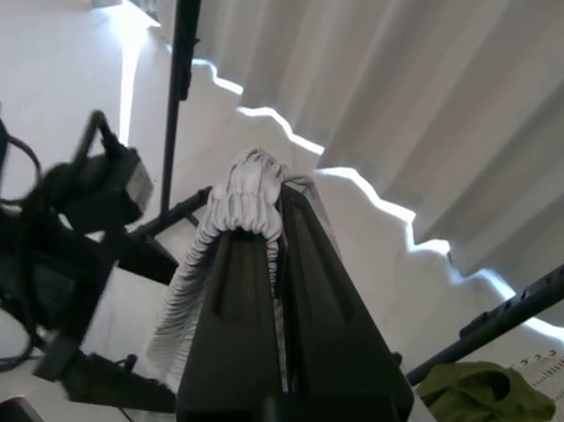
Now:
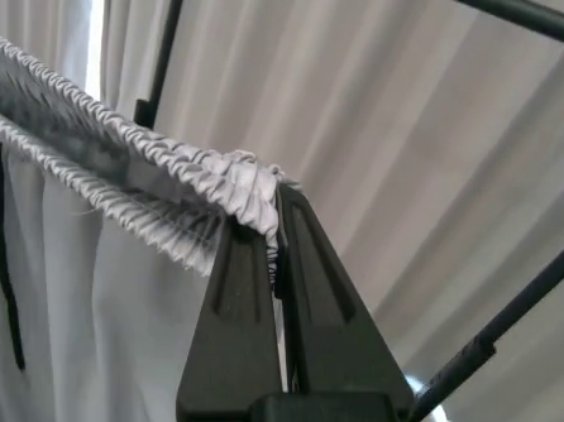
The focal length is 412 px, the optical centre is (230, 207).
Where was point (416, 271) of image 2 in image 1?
[515, 157]
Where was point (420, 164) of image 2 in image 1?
[538, 24]
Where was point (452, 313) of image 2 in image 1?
[554, 205]
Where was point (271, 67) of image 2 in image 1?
out of view
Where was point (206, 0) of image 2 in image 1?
out of view
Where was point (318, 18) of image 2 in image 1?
out of view
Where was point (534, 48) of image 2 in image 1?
out of view
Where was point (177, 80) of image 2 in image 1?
out of view
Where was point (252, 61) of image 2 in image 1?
out of view
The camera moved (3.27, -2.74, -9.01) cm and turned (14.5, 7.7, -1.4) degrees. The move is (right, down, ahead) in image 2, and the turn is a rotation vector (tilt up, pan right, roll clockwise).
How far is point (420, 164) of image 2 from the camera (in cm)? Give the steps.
In image 1: (538, 24)
Lens distortion: too large to triangulate
Depth by eye ≈ 120.8 cm
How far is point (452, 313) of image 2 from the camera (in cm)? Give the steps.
In image 1: (554, 205)
Lens distortion: too large to triangulate
Depth by eye ≈ 122.6 cm
